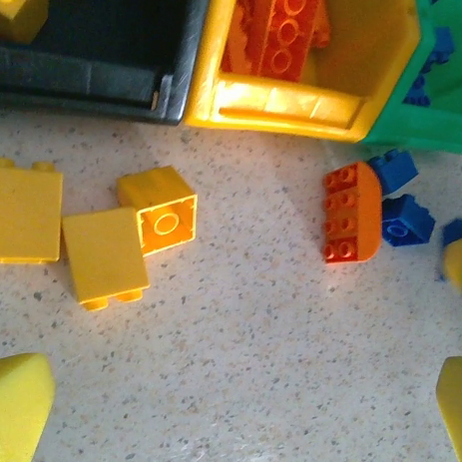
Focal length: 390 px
Left/right direction to push the yellow lego at (164,201) to the yellow bin at (350,76): right.
Vertical direction of the yellow bin at (350,76) from the yellow lego at (164,201) in the frame: up
